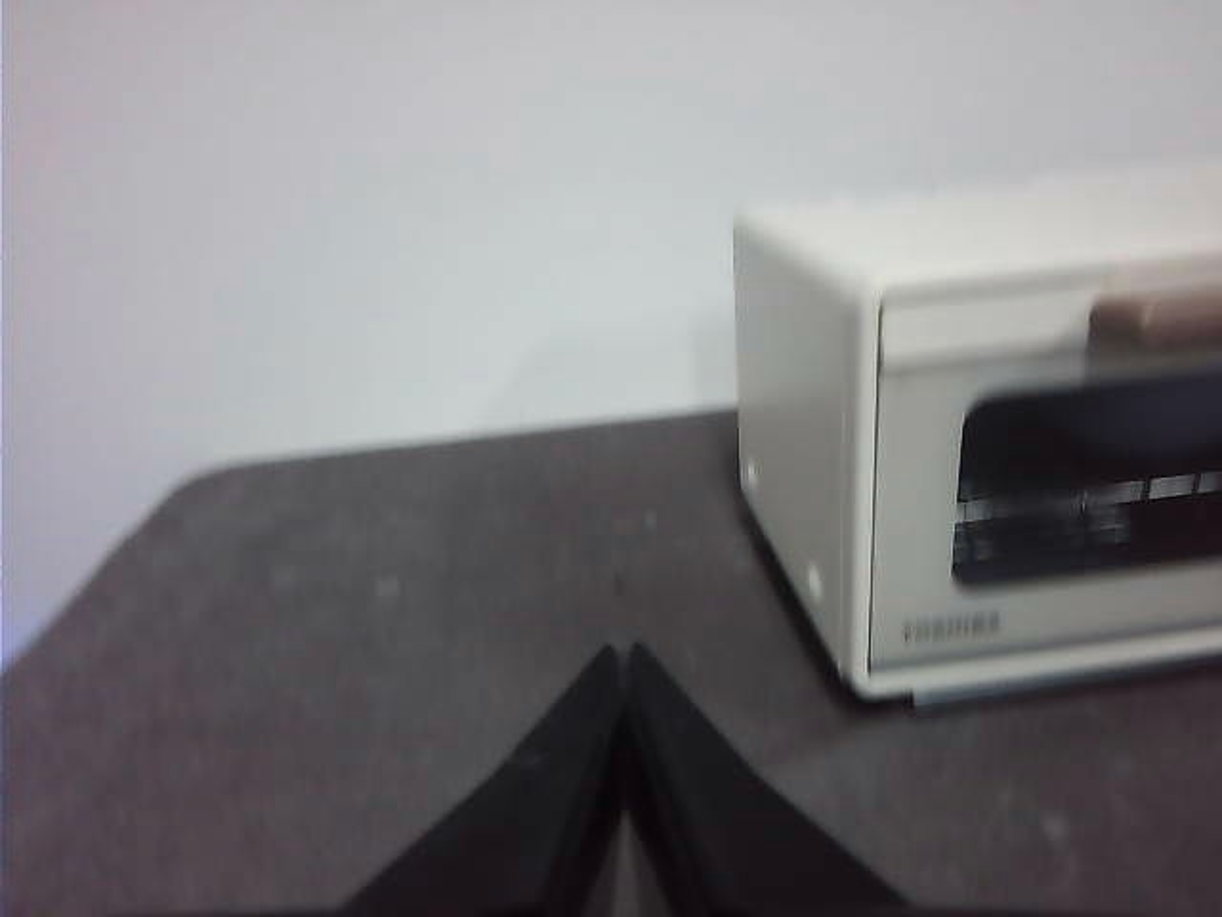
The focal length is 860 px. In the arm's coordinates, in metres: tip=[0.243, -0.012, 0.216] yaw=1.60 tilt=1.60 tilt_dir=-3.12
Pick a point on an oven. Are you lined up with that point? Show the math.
Oven: pixel (993, 430)
Going straight down, the gripper lands: below the image
Offset right in the image ~ 0.133 m
Offset up in the image ~ 0.201 m
Image right, in the arm's axes = (cos(yaw), sin(yaw)) = (cos(1.60), sin(1.60)) = (-0.029, 1.000)
Image up, in the arm's axes = (-sin(yaw), cos(yaw)) = (-1.000, -0.029)
Move = offset right * image right + offset up * image up = 0.133 * (-0.029, 1.000) + 0.201 * (-1.000, -0.029) = (-0.205, 0.127) m
Target = tip + move = (0.243, -0.012) + (-0.205, 0.127) = (0.038, 0.115) m
Distance to move = sqrt((-0.205)**2 + 0.127**2) = 0.241 m
Lined up (within 0.02 m)? 0.241 >= 0.02, so no
